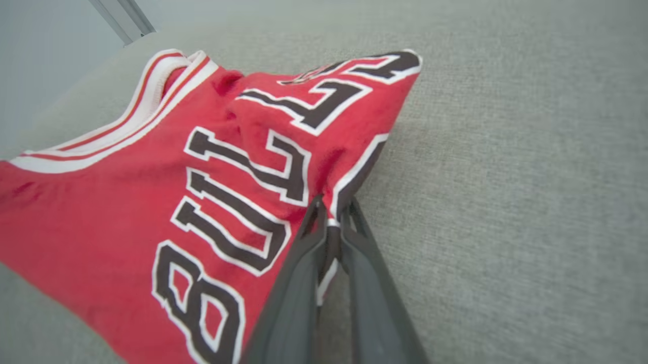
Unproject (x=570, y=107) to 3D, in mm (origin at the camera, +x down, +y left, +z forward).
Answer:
(-43, -142, 137)

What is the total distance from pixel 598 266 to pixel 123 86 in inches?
16.31

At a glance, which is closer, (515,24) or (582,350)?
(582,350)

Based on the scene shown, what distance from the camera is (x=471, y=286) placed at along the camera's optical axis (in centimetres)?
9.9

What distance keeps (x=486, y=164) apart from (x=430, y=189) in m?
0.033

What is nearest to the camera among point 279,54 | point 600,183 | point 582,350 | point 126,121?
point 582,350

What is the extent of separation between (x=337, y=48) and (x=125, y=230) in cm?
21.8

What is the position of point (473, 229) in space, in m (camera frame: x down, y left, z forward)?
(0.022, -0.067, 0.111)

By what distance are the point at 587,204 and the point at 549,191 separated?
1.5cm

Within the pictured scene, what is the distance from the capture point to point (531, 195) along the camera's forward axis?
11.4 centimetres

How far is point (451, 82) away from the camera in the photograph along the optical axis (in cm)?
16.8

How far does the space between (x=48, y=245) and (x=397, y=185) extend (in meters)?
0.239

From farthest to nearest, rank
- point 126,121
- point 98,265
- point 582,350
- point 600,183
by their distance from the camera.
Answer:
point 126,121 > point 98,265 > point 600,183 > point 582,350

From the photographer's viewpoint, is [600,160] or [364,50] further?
[364,50]

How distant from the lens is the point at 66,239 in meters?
0.164

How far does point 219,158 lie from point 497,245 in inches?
5.91

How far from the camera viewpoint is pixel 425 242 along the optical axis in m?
0.113

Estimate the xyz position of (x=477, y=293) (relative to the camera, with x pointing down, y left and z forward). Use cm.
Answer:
(4.5, -6.1, 9.8)

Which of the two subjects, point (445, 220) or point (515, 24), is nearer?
point (445, 220)

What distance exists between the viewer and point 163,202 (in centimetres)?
15.6

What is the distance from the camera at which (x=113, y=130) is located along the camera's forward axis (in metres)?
0.210

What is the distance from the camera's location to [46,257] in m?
0.163

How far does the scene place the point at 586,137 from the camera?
125mm
